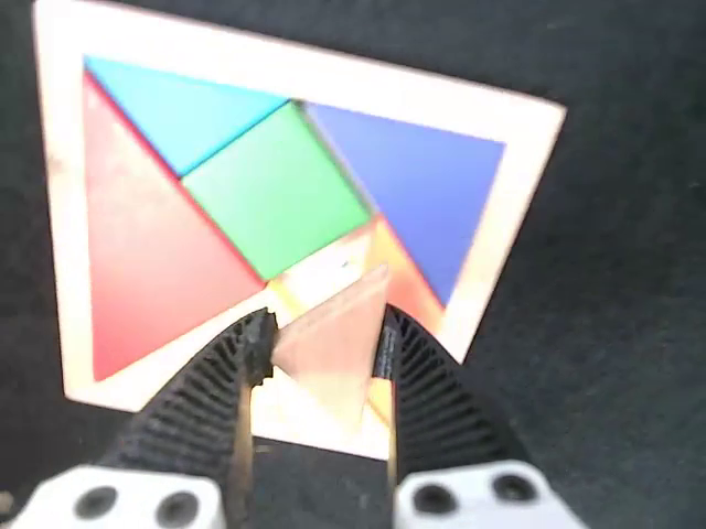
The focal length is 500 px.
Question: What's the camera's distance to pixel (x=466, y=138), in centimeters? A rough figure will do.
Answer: about 12 cm

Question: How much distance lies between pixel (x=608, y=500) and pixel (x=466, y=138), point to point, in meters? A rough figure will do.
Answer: about 0.15 m

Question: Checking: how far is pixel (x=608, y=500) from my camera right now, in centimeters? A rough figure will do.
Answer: about 18 cm

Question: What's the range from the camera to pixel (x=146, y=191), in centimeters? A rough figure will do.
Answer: about 13 cm

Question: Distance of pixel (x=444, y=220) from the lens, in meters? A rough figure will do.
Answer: about 0.13 m

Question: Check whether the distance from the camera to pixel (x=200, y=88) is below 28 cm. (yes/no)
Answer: yes

